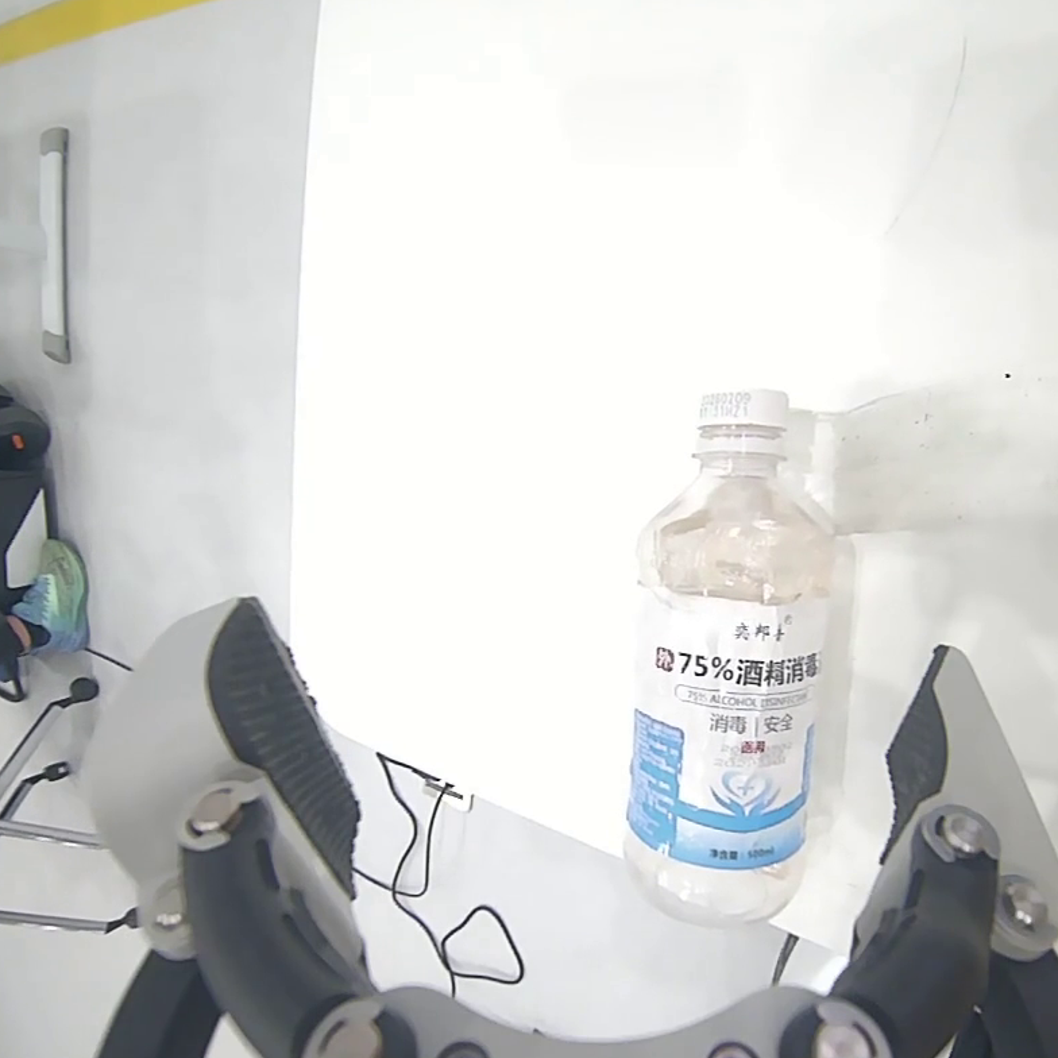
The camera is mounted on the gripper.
### For the white cap near [722, 408] to be kept by the crop, which half of the frame should be trimmed off, right or left?
left

### Would the white cap near [722, 408] have to move rightward in the picture to reach its centre?
no

